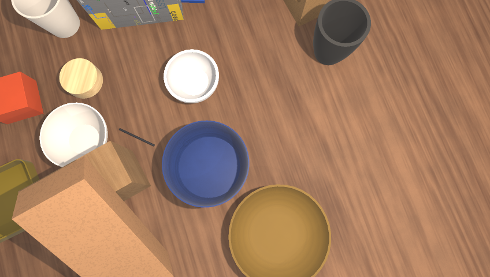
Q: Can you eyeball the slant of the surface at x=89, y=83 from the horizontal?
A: Approx. 0 degrees
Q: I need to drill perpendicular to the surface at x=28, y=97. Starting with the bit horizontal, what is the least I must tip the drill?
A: Approx. 1 degree
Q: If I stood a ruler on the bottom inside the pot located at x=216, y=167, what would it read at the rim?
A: Approx. 53mm
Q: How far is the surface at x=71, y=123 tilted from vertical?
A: Approx. 45 degrees
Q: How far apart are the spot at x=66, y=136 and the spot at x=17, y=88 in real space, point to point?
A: Approx. 96mm
